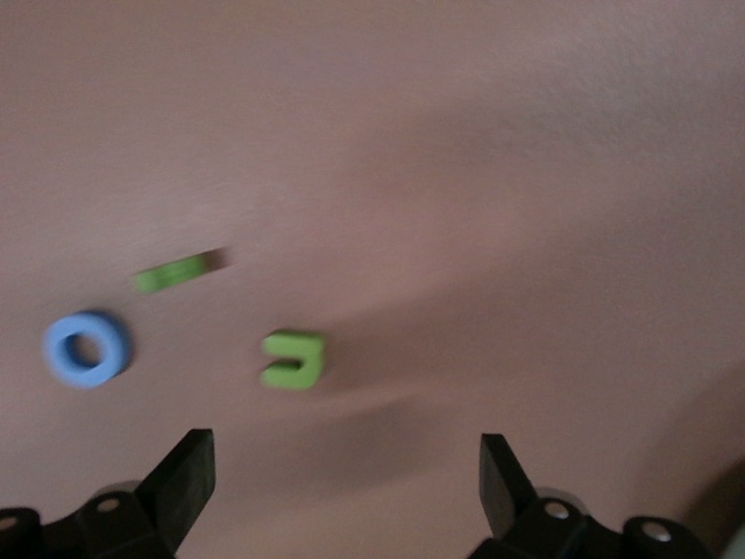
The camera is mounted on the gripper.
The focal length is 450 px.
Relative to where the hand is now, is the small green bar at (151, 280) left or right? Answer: left
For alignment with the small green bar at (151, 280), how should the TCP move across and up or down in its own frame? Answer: left 3.0 inches / up 2.5 inches
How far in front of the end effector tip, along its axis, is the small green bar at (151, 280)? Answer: 0.6 inches
